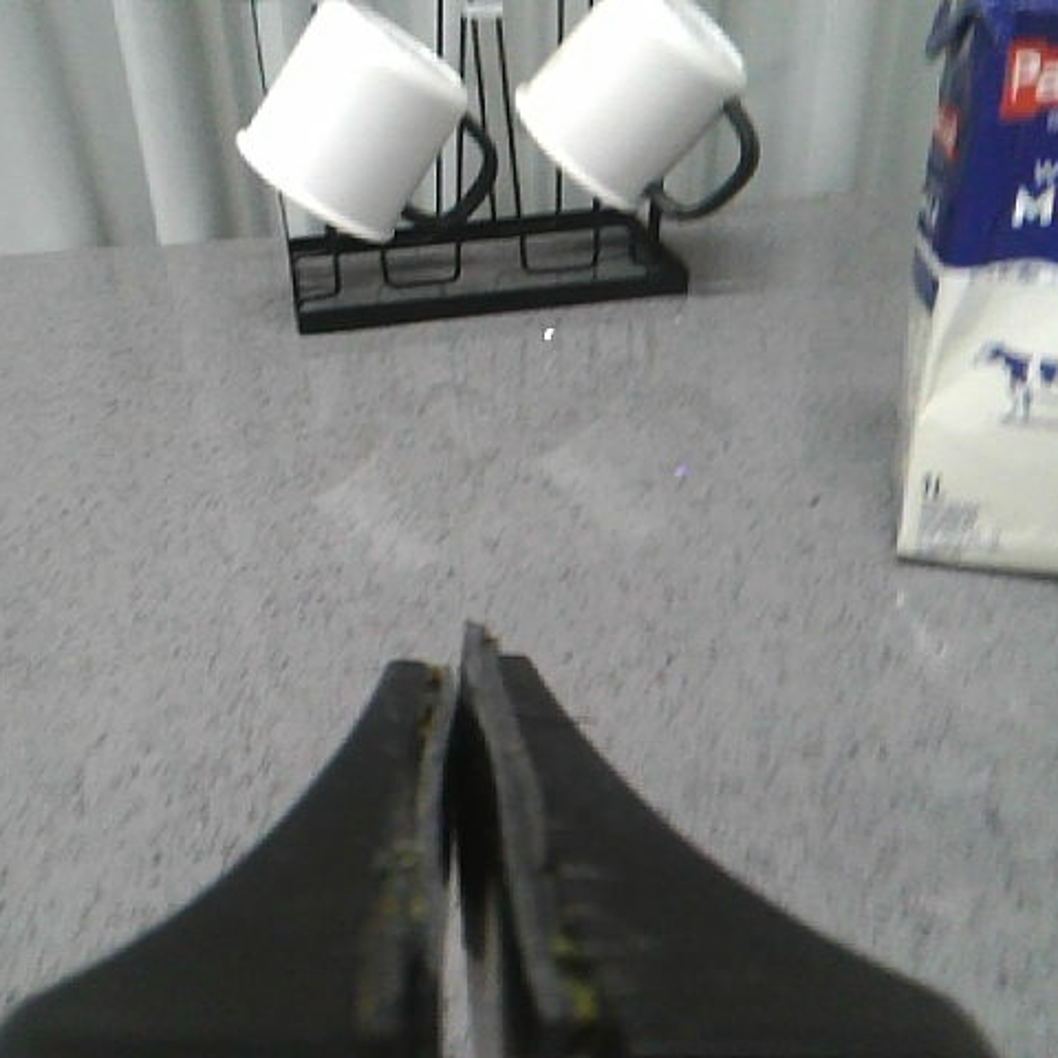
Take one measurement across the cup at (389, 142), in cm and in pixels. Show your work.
Actual size ≈ 12.5 cm
Edge pixels: (280, 71), (482, 202)
Size in the image = √((482 − 280)² + (202 − 71)²) = 241 px
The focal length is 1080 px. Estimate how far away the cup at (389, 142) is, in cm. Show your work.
Depth = focal length × actual size ÷ size in the image = 1080 × 12.5 ÷ 241 = 56.0 cm
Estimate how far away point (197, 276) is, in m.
0.691
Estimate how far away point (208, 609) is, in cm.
39.0
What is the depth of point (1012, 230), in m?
0.320
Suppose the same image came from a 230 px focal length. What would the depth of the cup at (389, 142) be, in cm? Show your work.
Depth = focal length × actual size ÷ size in the image = 230 × 12.5 ÷ 241 = 11.9 cm
